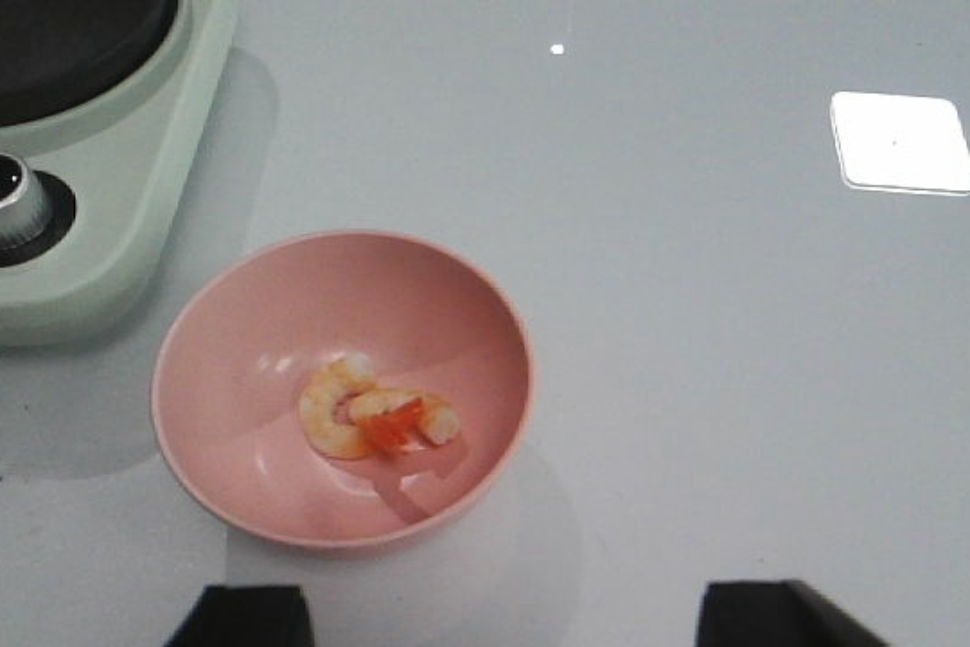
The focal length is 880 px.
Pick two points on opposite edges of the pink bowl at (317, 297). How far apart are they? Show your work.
Real size ≈ 13.2 cm
Opposite edges: (153, 390), (532, 390)
Apparent size = 532 - 153 = 379 px
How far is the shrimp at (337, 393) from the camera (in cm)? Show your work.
Real size ≈ 4.1 cm
Opposite edges: (334, 456), (339, 358)
Apparent size = √((339 - 334)² + (456 - 358)²) = 98 px
Distance = focal length × real size / apparent size = 880 × 4.1 / 98 = 36.8 cm
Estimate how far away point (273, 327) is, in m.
0.353
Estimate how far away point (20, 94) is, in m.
0.362
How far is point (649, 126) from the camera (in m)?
0.470
